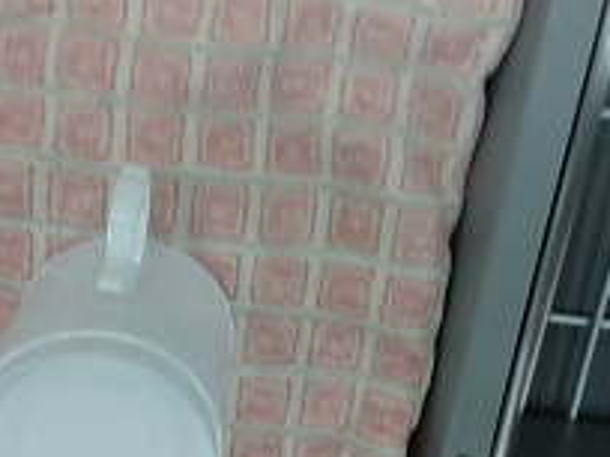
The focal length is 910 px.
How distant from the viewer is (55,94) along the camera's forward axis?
0.285 metres

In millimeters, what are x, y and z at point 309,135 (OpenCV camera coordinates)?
(1, -30, 293)

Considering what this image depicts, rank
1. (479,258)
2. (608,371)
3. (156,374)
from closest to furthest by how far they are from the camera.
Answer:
(156,374), (479,258), (608,371)

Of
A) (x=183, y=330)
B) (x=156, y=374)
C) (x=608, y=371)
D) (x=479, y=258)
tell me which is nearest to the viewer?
(x=156, y=374)

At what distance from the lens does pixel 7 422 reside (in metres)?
0.228

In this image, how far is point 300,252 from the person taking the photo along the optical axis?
299mm

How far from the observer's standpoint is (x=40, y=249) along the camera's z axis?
0.966 ft

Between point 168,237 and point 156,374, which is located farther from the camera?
point 168,237

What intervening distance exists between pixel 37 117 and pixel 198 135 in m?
0.050

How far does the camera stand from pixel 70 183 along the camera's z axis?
0.939ft

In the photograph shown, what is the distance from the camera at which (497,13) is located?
0.893 ft

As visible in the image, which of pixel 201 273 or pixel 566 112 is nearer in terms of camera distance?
pixel 566 112

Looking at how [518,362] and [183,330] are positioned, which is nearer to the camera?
[183,330]

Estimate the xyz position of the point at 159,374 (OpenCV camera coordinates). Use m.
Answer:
(-0.035, 0.036, 0.222)

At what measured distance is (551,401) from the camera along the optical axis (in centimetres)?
37.8

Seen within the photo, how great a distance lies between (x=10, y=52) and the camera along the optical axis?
0.286 meters

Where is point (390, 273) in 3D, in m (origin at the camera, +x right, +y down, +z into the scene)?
(0.028, 0.015, 0.296)

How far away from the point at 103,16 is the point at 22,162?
2.03 inches

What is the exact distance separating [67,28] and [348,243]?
110 millimetres

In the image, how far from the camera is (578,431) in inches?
14.26

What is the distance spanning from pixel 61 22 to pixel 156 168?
0.052 meters

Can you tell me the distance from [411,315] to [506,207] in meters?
0.050
